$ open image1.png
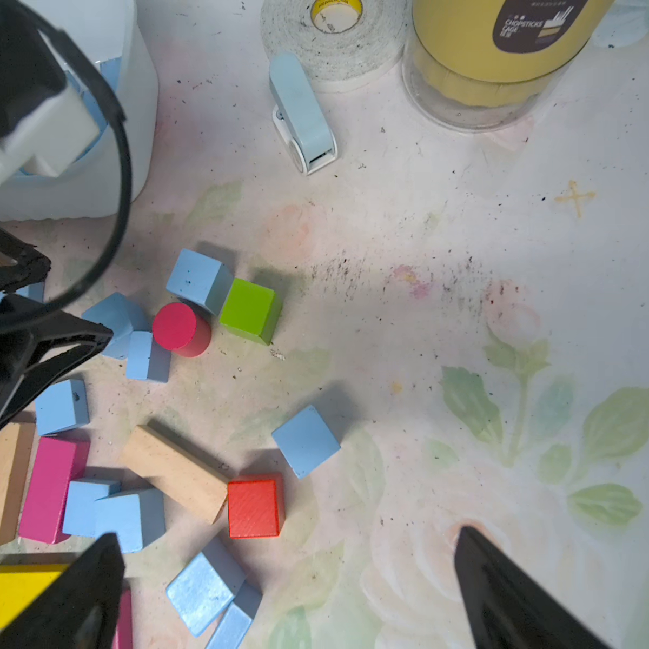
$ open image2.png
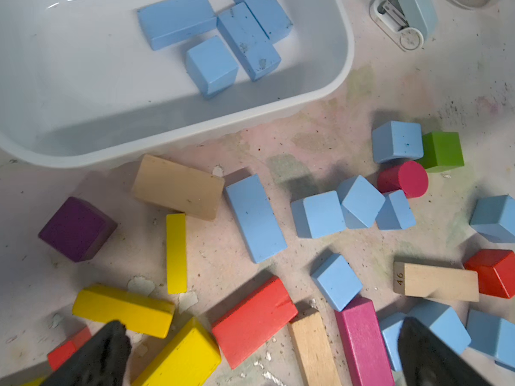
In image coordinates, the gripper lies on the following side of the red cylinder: left.
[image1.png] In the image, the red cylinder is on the left.
